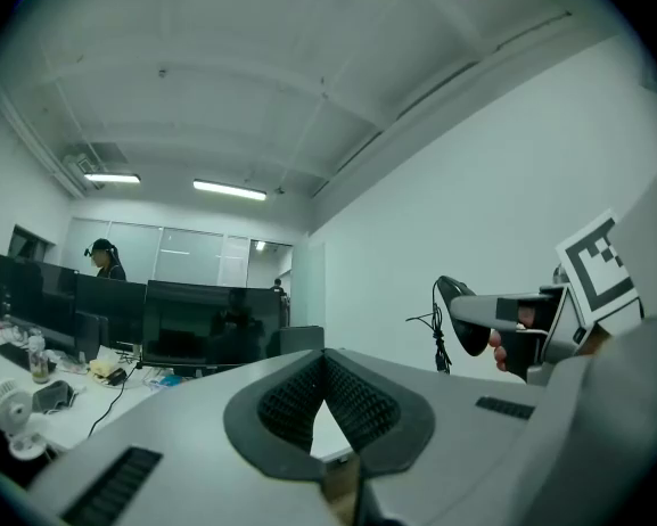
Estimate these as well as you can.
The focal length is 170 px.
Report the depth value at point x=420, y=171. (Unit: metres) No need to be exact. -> 1.6 m
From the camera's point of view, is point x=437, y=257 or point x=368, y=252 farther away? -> point x=368, y=252
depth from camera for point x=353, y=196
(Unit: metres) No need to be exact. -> 3.2 m
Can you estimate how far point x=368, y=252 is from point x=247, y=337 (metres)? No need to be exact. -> 1.8 m
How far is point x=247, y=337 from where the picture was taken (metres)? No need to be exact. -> 0.8 m
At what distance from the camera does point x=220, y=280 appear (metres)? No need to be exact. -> 3.2 m
